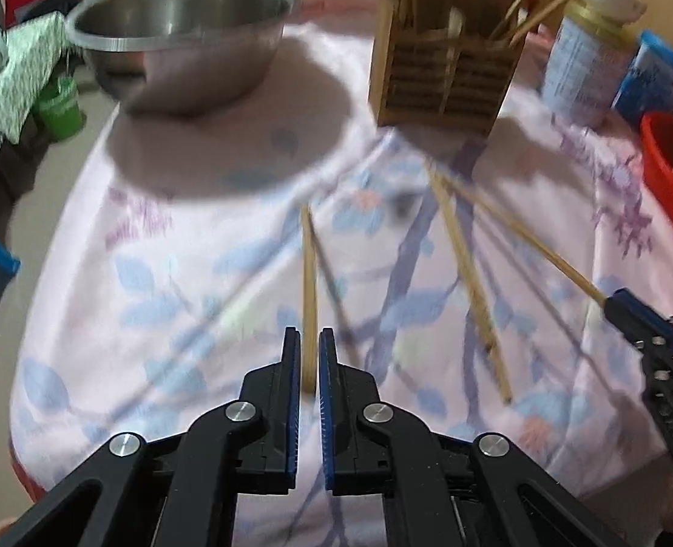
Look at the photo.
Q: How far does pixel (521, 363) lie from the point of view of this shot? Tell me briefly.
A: Around 251 millimeters.
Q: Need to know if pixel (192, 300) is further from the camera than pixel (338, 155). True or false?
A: False
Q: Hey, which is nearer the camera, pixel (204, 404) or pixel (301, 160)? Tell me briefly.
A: The nearer one is pixel (204, 404).
